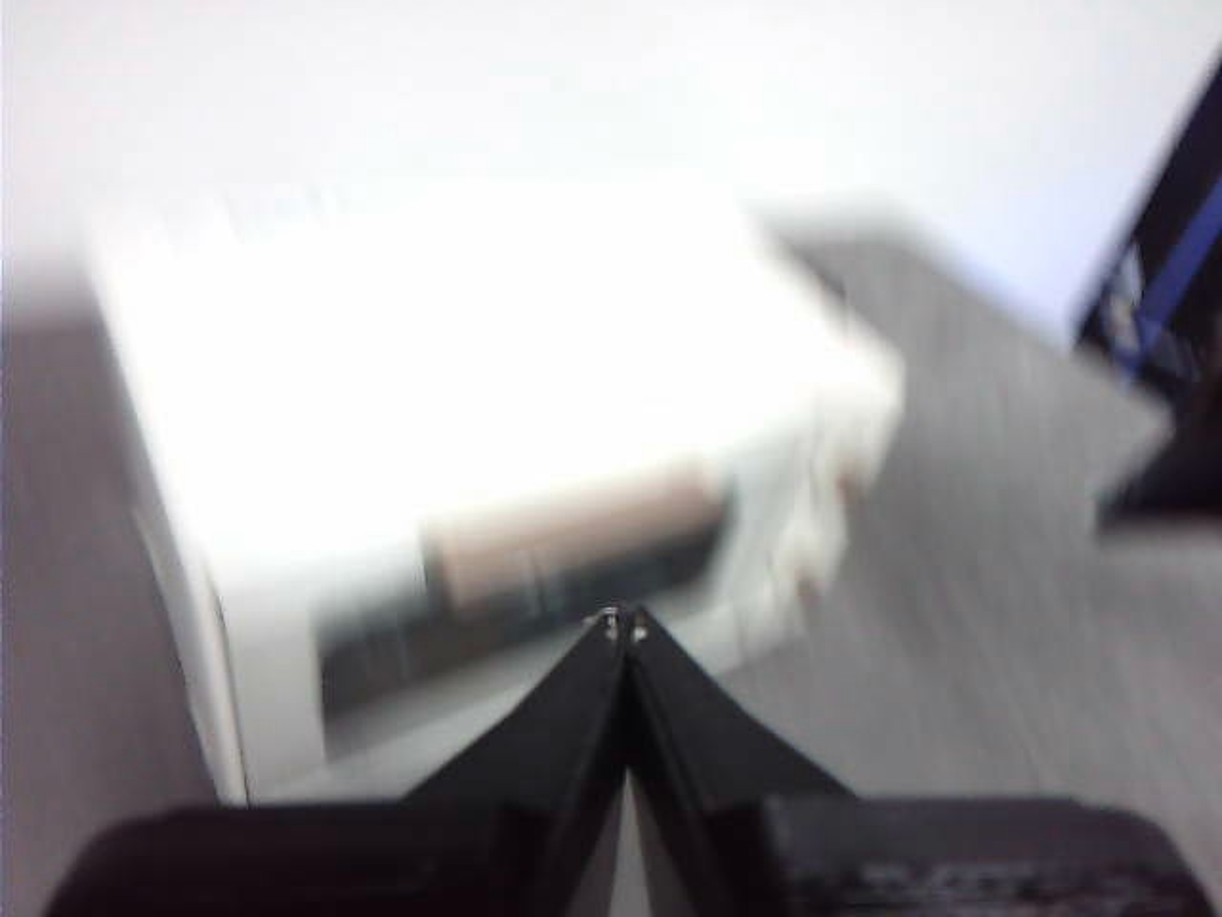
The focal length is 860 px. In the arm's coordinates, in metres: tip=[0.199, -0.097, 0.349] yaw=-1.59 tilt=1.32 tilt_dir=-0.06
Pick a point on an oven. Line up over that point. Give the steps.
Oven: pixel (480, 383)
Going straight down, the gripper lands: below the image
Error right in the image ≈ -0.050 m
Error up in the image ≈ 0.267 m
Image right, in the arm's axes = (cos(yaw), sin(yaw)) = (cos(-1.59), sin(-1.59)) = (-0.019, -1.000)
Image up, in the arm's axes = (-sin(yaw), cos(yaw)) = (1.000, -0.019)
Move = error right × image right + error up × image up = -0.050 × (-0.019, -1.000) + 0.267 × (1.000, -0.019) = (0.268, 0.045) m
New position = tip + move = (0.199, -0.097) + (0.268, 0.045) = (0.467, -0.052) m
Distance to move = √(0.268² + 0.045²) = 0.272 m
Lined up before the move (within 0.02 m)? 0.272 ≥ 0.02, so no
